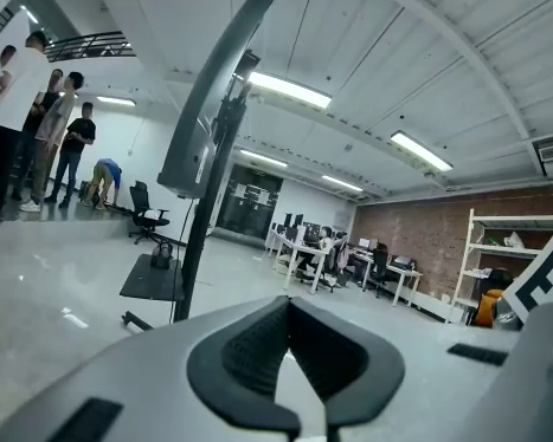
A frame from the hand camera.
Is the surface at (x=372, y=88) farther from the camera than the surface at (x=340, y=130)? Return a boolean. false
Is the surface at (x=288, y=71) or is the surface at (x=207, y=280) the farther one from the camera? the surface at (x=207, y=280)
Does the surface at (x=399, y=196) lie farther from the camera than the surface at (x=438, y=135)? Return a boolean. true
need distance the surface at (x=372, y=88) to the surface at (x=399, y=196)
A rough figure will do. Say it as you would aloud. three hundred sixty-two centimetres
